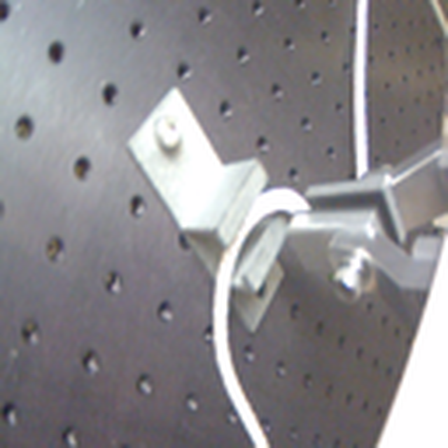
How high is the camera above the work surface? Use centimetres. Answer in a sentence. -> The camera is at 13.7 cm.
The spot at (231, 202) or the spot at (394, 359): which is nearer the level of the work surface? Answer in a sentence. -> It's the spot at (394, 359).
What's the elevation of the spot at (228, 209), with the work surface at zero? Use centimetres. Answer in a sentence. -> Its height is 2.8 cm.
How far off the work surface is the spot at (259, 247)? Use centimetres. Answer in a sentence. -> It's 2.7 cm up.
